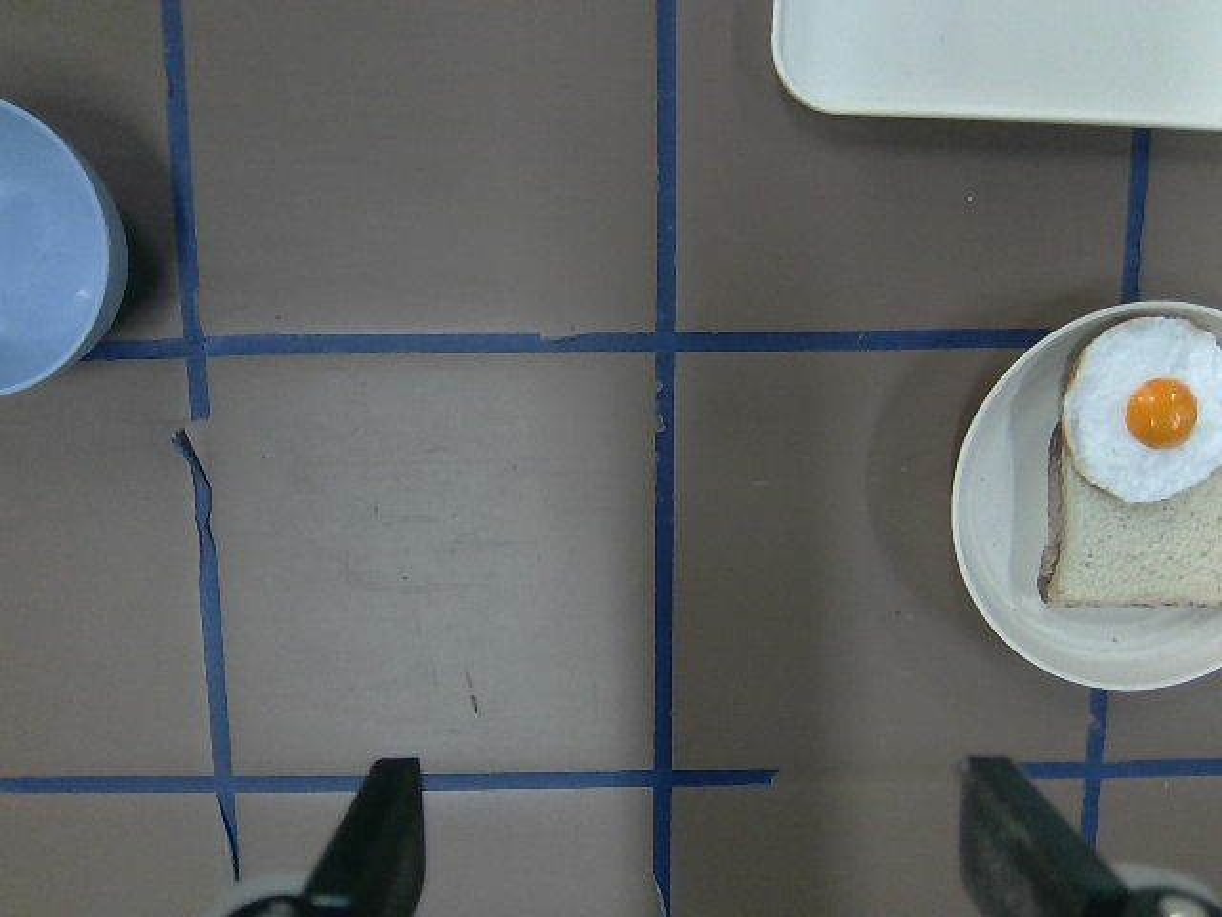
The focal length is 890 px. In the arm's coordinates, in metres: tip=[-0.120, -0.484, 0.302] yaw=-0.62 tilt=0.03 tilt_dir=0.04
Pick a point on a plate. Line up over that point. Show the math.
Plate: pixel (1100, 648)
Where the gripper would land: (629, 516)
Offset right in the image ≈ 0.250 m
Offset up in the image ≈ -0.077 m
Image right, in the arm's axes = (cos(yaw), sin(yaw)) = (cos(-0.62), sin(-0.62)) = (0.814, -0.581)
Image up, in the arm's axes = (-sin(yaw), cos(yaw)) = (0.581, 0.814)
Move = offset right × image right + offset up × image up = 0.250 × (0.814, -0.581) + (-0.077) × (0.581, 0.814) = (0.159, -0.208) m
Goal = tip + move = (-0.120, -0.484) + (0.159, -0.208) = (0.039, -0.692) m
Length of the move = √(0.159² + (-0.208)²) = 0.262 m
Lined up before the move (within 0.02 m)? 0.262 ≥ 0.02, so no
